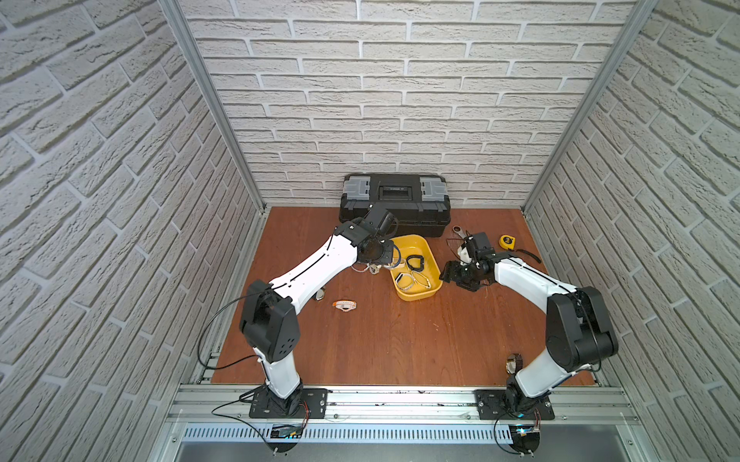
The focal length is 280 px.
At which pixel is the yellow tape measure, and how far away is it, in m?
(508, 242), 1.085 m
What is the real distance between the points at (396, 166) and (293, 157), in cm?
40.1
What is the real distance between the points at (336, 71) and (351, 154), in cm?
29.7
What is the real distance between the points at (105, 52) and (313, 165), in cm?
63.2
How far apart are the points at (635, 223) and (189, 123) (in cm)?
125.5
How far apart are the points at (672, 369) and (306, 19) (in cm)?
124.0
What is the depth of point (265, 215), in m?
1.227
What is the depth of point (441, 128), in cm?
99.0
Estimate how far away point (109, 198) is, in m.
0.556
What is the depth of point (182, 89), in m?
0.772
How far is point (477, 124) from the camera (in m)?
0.980
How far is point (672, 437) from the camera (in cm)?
65.2
